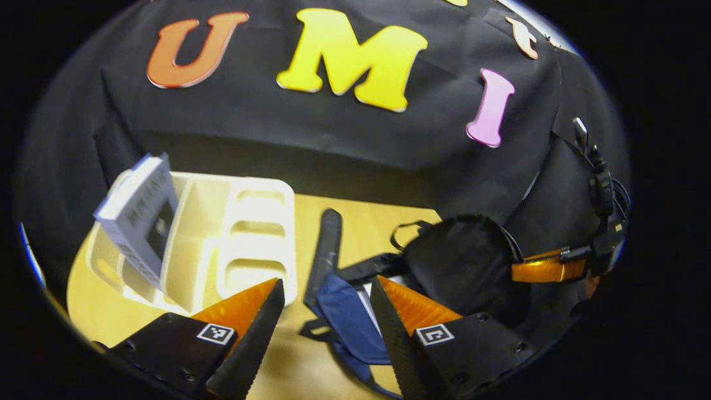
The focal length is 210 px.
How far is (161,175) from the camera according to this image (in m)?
0.198

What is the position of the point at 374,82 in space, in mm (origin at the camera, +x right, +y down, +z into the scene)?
(57, -343, 453)

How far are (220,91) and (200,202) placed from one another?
33.6 cm

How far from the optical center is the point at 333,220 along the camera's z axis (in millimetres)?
577

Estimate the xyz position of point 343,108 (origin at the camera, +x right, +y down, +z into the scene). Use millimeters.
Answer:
(-26, -269, 487)

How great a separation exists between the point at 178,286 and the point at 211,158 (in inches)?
17.00

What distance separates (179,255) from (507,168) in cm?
96.1

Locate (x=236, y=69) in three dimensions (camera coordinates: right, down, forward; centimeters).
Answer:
(-28.5, -37.4, 35.2)

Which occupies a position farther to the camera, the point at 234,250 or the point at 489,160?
the point at 489,160

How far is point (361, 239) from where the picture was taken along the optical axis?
1.830 ft

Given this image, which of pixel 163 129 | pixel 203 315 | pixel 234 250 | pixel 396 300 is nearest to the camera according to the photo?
pixel 203 315

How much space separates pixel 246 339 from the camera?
6.0 centimetres

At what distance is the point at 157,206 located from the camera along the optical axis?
0.628 ft

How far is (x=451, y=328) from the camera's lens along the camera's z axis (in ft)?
0.216

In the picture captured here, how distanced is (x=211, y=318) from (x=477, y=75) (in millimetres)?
783

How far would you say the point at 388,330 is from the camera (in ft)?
0.307

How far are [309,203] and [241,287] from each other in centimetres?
42.5

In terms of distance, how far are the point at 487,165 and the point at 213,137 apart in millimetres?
887

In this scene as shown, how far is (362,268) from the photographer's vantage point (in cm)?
41.5

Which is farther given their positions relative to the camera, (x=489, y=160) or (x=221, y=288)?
(x=489, y=160)

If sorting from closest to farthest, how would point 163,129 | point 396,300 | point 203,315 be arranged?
point 203,315 < point 396,300 < point 163,129

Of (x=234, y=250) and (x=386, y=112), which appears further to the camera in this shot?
(x=386, y=112)

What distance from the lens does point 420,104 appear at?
511mm
